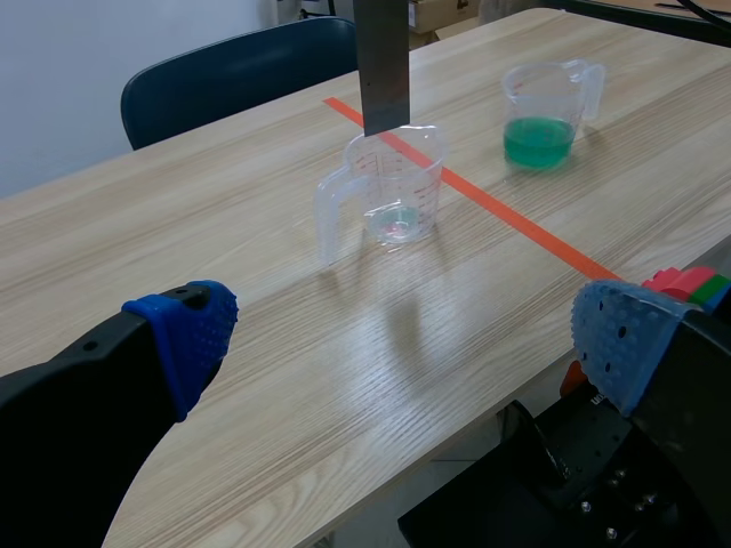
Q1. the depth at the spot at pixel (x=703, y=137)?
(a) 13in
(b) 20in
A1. (b) 20in

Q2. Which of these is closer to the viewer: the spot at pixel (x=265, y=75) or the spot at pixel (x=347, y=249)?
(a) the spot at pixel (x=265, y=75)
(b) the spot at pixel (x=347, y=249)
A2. (b) the spot at pixel (x=347, y=249)

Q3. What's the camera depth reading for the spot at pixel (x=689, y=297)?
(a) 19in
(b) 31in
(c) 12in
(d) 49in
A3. (c) 12in

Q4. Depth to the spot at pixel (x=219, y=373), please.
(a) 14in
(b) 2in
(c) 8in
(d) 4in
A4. (a) 14in

